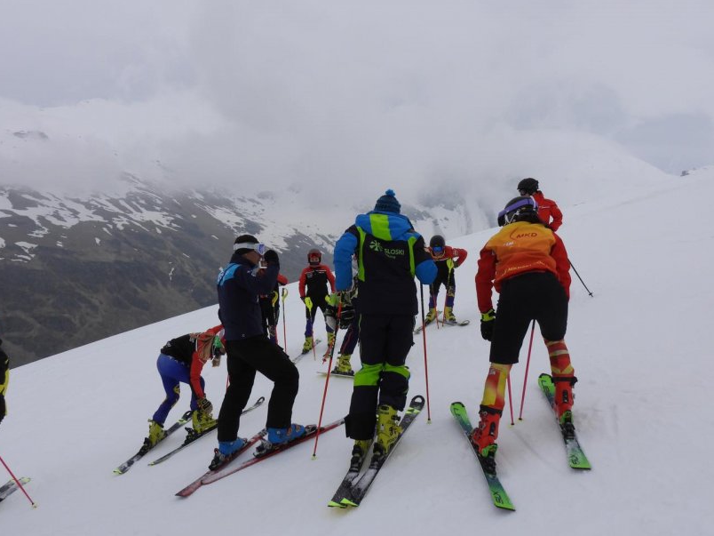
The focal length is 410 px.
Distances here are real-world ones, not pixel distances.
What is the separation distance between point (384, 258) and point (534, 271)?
4.97ft

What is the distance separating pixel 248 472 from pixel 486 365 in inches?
153

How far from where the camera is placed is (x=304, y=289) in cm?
1040

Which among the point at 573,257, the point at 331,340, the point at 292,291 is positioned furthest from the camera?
the point at 292,291

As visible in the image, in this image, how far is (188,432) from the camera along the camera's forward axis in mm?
6745

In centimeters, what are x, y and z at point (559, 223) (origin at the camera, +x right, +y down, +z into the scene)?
(341, -74, 675)

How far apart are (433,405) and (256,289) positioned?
2.81 metres

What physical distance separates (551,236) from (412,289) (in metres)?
1.52

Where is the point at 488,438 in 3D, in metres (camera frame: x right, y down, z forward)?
(1.17, 1.51, 3.63)

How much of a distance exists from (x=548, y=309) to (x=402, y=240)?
1.61 m

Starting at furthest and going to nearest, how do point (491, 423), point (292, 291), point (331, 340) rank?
point (292, 291), point (331, 340), point (491, 423)

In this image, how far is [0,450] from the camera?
28.5ft

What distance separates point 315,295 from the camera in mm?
10542

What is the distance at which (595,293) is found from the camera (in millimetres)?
8942

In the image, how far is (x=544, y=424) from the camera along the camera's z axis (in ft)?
13.7

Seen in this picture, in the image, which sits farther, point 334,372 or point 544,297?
point 334,372

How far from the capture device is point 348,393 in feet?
22.9

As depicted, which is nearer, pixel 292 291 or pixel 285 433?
pixel 285 433

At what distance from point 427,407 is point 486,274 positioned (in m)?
1.84

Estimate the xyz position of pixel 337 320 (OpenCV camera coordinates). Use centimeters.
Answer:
(-25, 67, 525)

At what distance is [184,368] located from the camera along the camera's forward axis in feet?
22.3

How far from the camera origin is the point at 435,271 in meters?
4.61

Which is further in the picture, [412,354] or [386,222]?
[412,354]
